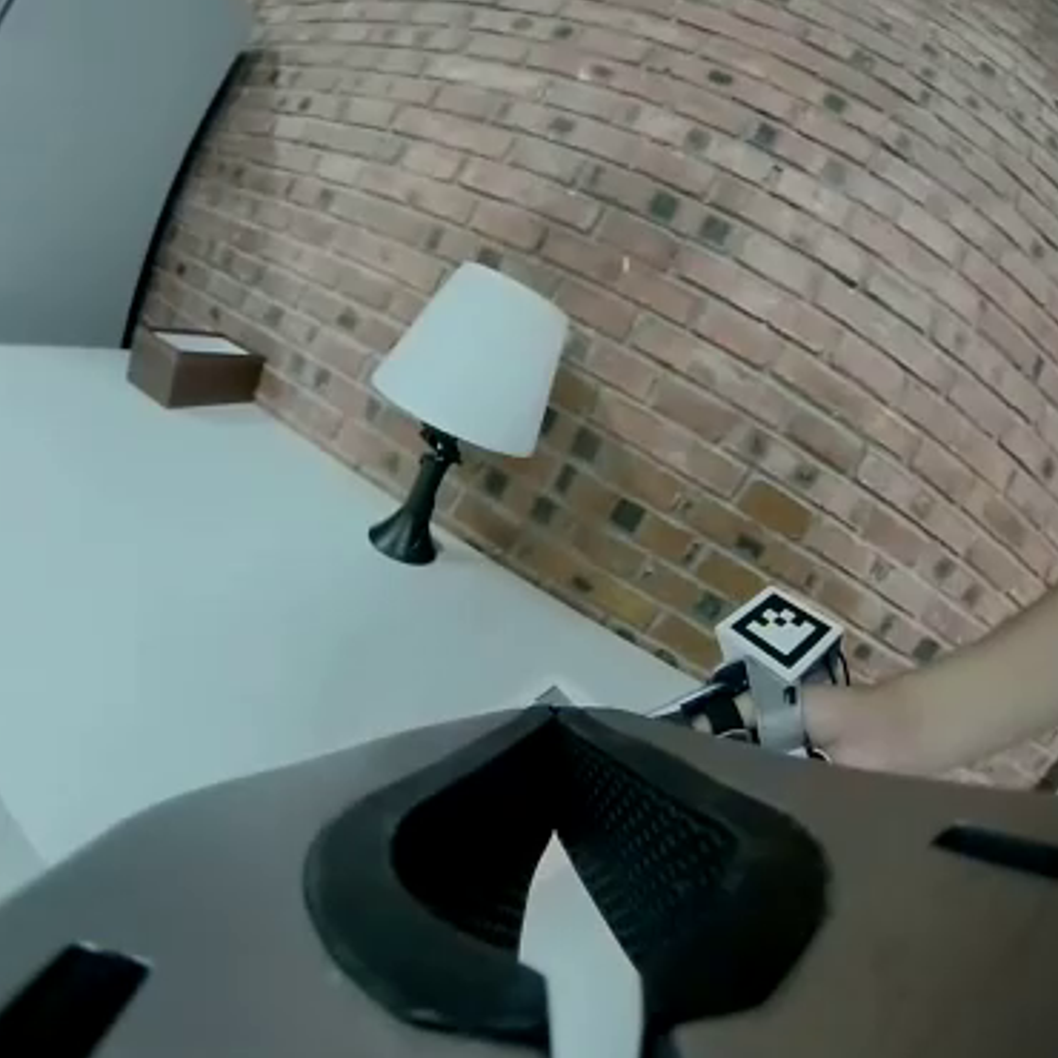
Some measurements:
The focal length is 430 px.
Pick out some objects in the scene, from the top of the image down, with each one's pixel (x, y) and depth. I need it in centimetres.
- brown tissue box: [175, 367], 52.0 cm
- white table lamp: [476, 367], 43.3 cm

